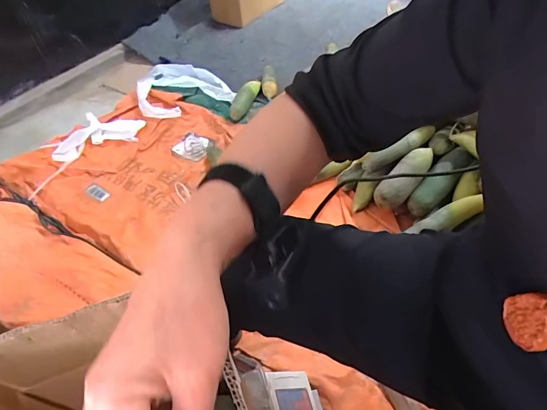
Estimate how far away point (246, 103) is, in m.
1.203
